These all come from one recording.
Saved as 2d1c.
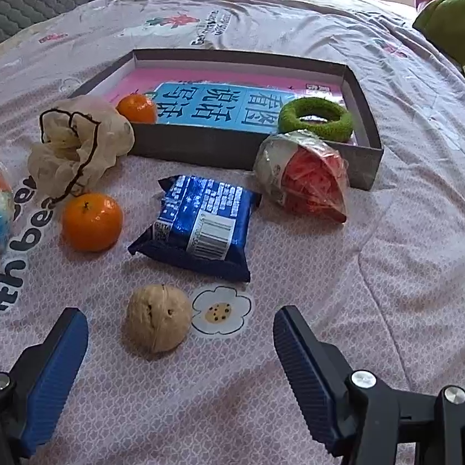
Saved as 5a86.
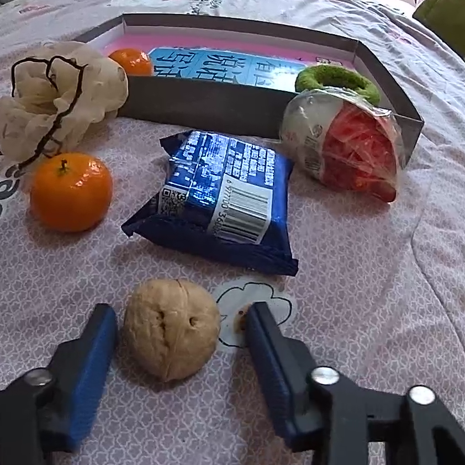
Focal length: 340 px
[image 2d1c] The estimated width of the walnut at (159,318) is 3.2 cm.
